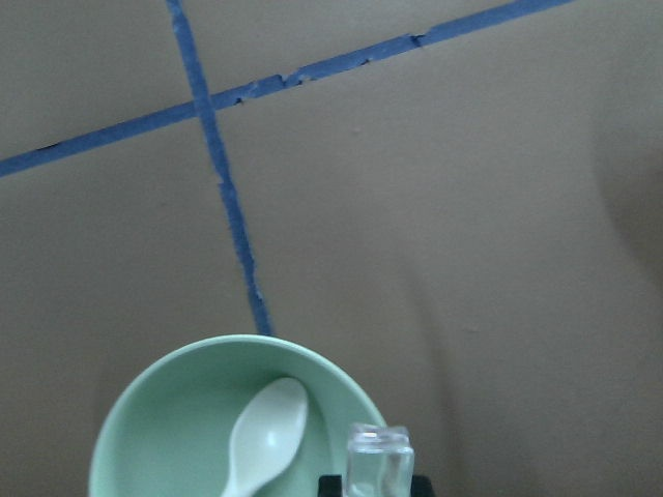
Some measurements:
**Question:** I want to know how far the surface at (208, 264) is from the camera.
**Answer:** It's 0.270m away.

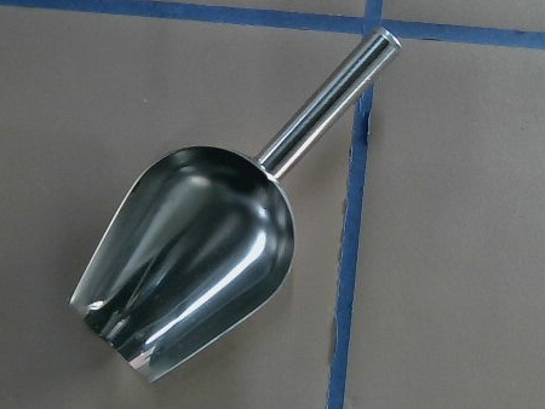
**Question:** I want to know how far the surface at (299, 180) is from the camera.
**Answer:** It's 0.341m away.

